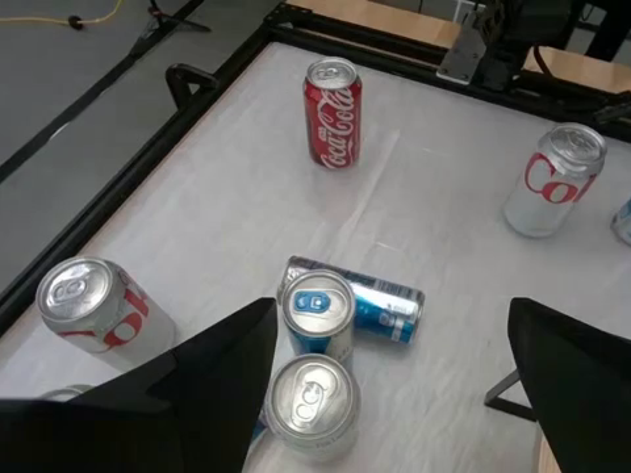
(1) Roughly how much farther back than the spot at pixel [331, 50] is the spot at pixel [155, 101] (m)?
Solution: The spot at pixel [155, 101] sits deeper in the scene than the spot at pixel [331, 50], by 1.279 metres.
(2) Roughly how much farther back than the spot at pixel [577, 385] is the spot at pixel [287, 176] (m)?
Solution: The spot at pixel [287, 176] sits deeper in the scene than the spot at pixel [577, 385], by 0.462 metres.
(3) Estimate the camera's range to the silver-and-red can @ [558, 178]. [m]
Solution: The distance from the camera to the silver-and-red can @ [558, 178] is 0.384 metres.
(4) is the spot at pixel [387, 369] behind the spot at pixel [84, 179] depth-wise
Solution: No
(5) From where this photo was taken, how far away is the spot at pixel [260, 283] (m)?
Solution: The estimated depth of the spot at pixel [260, 283] from the camera is 0.459 metres.
(6) If I drew a straight line from the spot at pixel [260, 283] to the spot at pixel [577, 385], how long would it be (m)?
Solution: The spot at pixel [260, 283] and the spot at pixel [577, 385] sit about 0.400 metres from each other.
